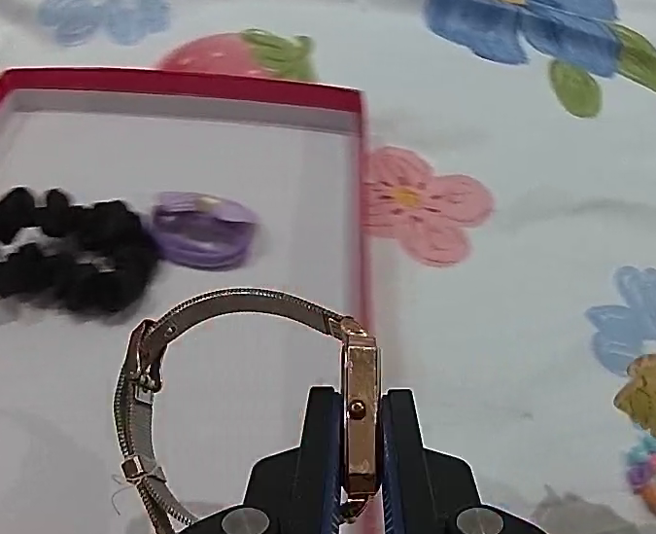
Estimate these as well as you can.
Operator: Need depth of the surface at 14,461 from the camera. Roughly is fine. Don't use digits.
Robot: eight inches
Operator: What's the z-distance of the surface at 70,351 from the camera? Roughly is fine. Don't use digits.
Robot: nine inches
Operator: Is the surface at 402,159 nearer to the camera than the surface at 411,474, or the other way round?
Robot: the surface at 411,474
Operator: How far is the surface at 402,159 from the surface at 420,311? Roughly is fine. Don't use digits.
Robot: four inches
